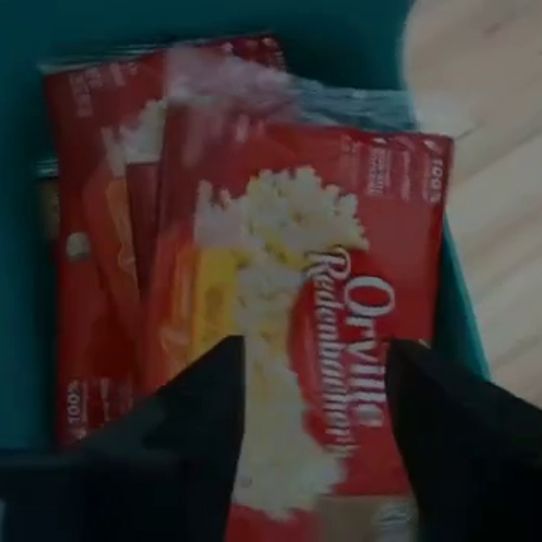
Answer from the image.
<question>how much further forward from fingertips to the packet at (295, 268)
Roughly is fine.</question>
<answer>Roughly 6 centimeters ahead of the tips.</answer>
